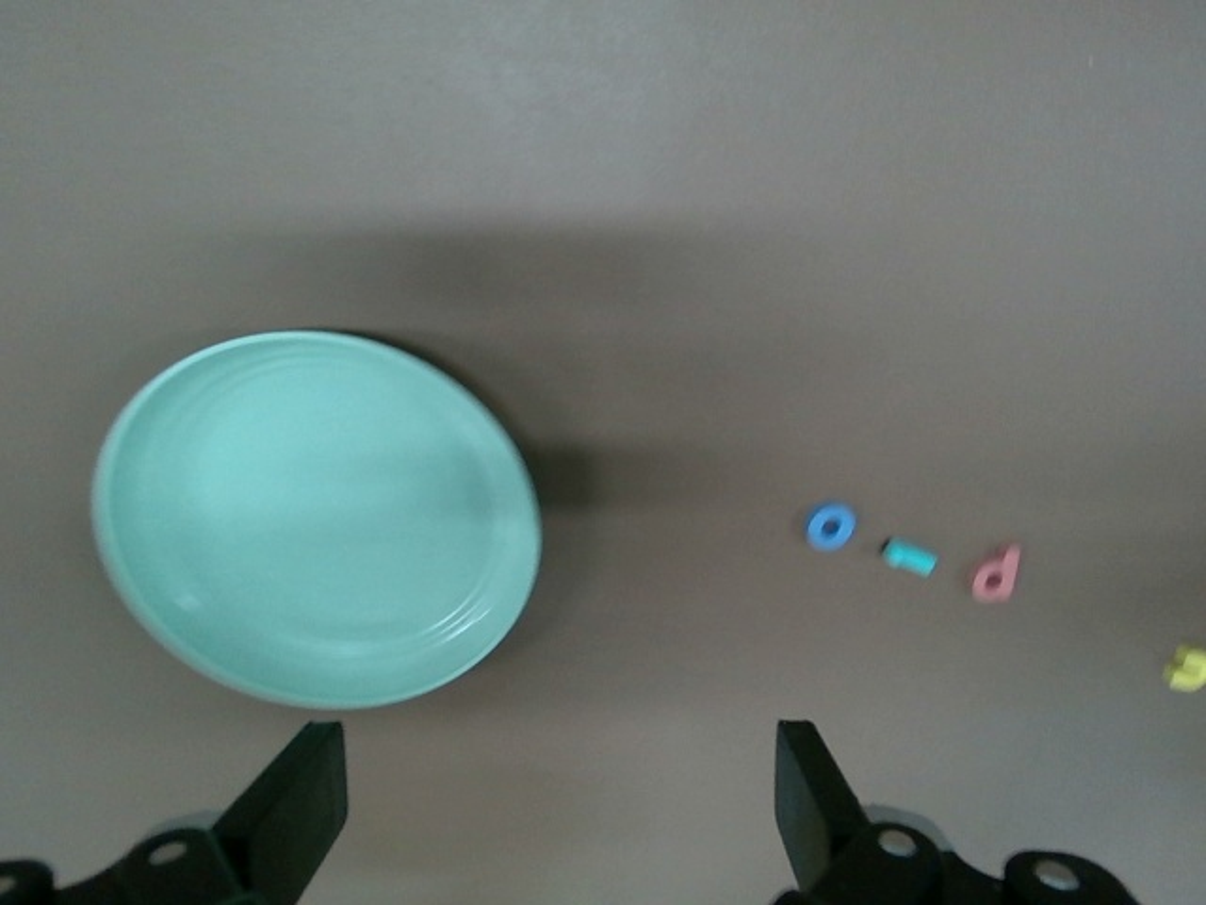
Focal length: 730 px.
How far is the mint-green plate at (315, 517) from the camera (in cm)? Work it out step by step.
Physical size ≈ 19.9 cm
Edges: (93, 520), (537, 520)
Size in the image = 537 − 93 = 444 px
Distance from the camera = focal length × physical size / size in the image = 730 × 19.9 / 444 = 32.7 cm
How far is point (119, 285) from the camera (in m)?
0.32
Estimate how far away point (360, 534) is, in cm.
36.7
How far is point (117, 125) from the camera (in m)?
0.29
